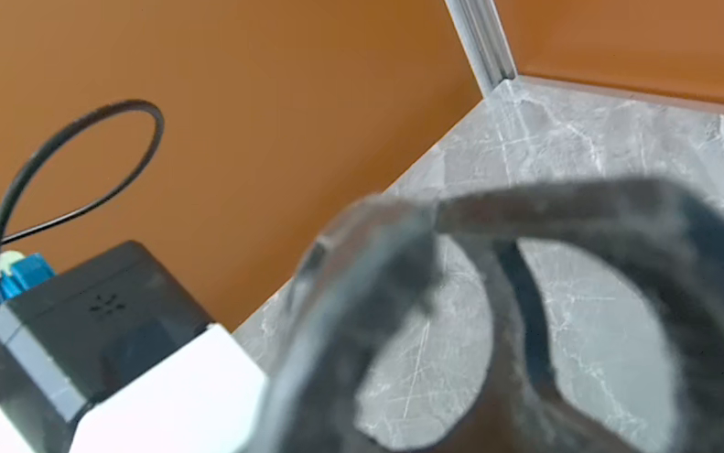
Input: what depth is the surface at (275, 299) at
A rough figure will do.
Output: 0.73 m
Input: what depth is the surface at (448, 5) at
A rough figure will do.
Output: 0.81 m
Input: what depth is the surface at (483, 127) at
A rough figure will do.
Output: 0.77 m
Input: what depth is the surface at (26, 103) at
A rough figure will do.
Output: 0.59 m
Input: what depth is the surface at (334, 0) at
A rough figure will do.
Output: 0.73 m
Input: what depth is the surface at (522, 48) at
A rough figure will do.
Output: 0.82 m
